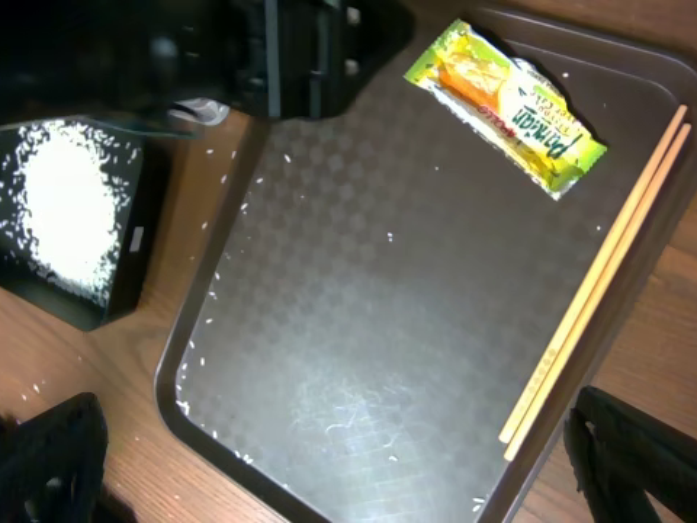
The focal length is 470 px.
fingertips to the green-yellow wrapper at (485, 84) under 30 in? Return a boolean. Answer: True
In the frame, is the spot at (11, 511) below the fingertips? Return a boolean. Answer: True
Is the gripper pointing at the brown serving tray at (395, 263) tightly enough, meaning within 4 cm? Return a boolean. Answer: False
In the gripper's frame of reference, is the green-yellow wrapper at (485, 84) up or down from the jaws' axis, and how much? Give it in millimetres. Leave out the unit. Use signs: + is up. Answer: 47
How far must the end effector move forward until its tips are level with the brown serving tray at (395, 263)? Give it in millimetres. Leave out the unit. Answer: 248
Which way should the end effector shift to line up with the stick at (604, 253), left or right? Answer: right
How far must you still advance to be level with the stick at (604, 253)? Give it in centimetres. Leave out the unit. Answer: 20.5
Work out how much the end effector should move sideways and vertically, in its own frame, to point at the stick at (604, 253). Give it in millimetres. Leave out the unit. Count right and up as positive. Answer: [176, -50]
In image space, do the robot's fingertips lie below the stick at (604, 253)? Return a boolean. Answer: True
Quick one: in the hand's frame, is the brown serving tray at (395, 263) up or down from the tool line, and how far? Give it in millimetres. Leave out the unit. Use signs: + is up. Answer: -78
